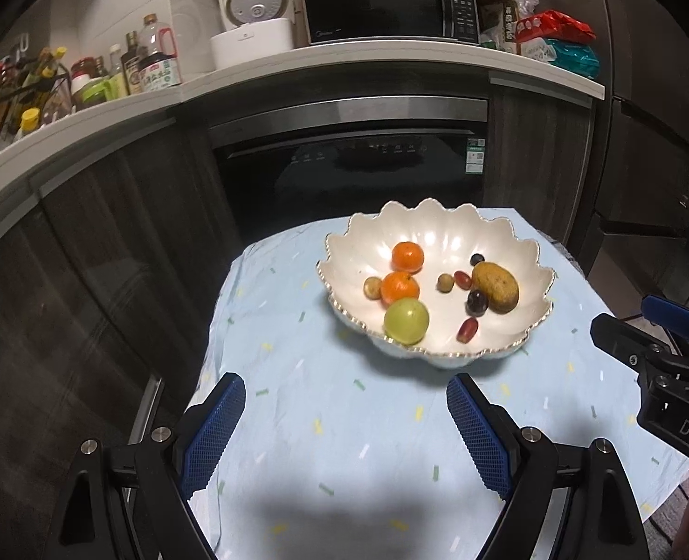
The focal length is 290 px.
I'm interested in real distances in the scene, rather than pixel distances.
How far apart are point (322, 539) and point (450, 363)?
0.19 m

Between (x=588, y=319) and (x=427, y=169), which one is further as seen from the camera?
(x=427, y=169)

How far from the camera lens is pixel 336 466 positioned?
0.686 ft

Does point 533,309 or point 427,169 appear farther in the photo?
point 427,169

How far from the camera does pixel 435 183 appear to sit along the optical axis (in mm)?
588

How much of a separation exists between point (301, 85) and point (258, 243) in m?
0.32

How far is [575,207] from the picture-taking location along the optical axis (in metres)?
0.59

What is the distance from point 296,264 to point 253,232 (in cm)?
28.6

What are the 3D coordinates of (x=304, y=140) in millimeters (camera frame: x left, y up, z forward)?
(80, 281, 524)

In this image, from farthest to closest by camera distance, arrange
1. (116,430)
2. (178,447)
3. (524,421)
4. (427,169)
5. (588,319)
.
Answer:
(427,169) > (588,319) > (116,430) > (524,421) > (178,447)

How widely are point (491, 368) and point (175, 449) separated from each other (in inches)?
11.56

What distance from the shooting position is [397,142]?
20.85 inches

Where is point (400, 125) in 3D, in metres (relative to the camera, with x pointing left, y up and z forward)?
(-0.111, 0.311, 0.506)

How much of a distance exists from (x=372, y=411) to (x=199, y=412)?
0.673 feet

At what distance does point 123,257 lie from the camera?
319mm

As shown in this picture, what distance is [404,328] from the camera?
0.28m

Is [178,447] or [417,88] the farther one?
[417,88]

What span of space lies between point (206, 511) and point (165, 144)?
56.3cm

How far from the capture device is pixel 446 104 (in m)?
0.47

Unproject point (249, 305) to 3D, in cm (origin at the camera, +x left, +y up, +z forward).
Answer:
(12.9, -3.4, 37.3)

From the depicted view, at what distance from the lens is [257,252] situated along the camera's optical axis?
0.47 m

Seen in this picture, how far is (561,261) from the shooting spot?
367mm

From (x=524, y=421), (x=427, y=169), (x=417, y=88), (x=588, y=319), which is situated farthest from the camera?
(x=427, y=169)
